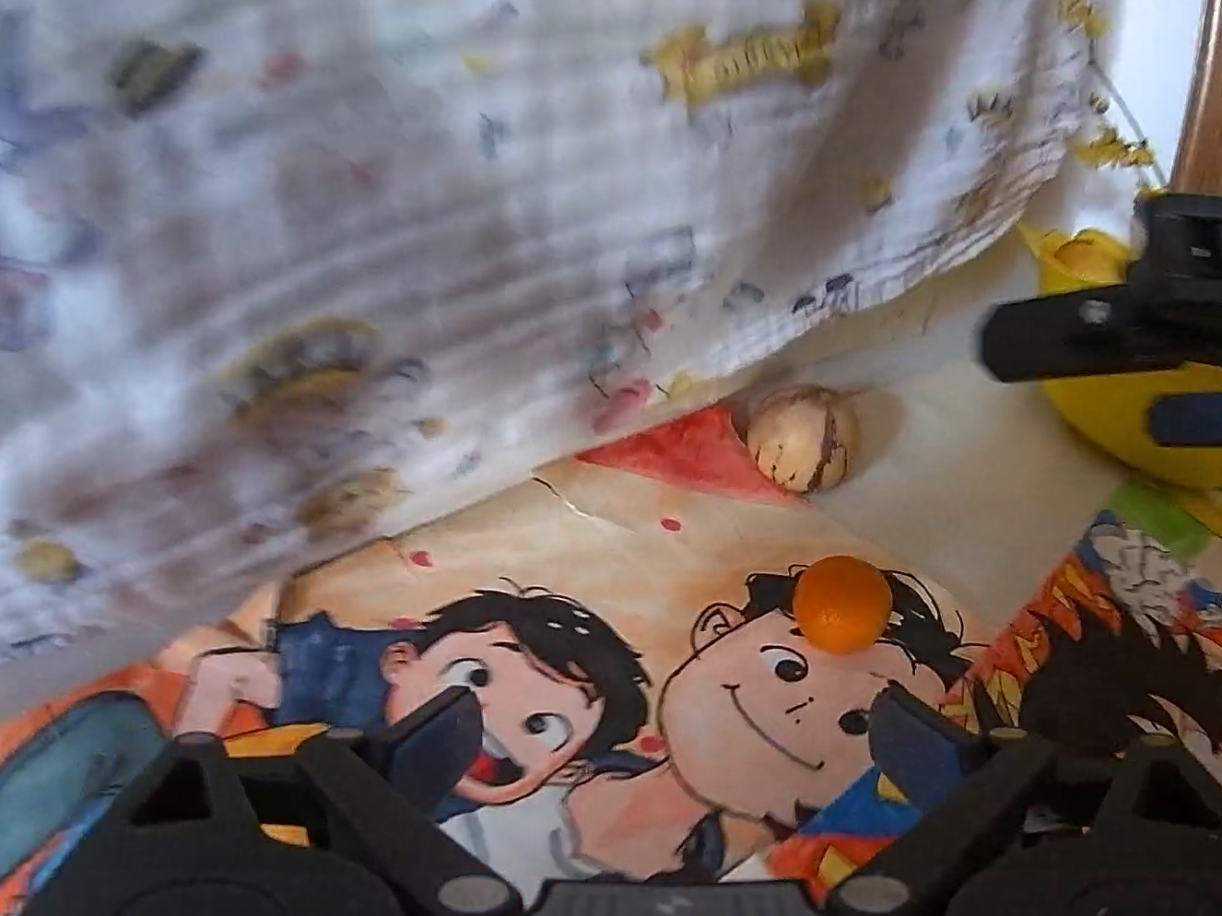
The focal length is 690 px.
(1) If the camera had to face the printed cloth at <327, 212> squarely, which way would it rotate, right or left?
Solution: left
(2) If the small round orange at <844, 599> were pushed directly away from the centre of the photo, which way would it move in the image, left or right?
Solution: right
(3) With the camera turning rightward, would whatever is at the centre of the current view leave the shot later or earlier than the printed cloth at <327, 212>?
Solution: later
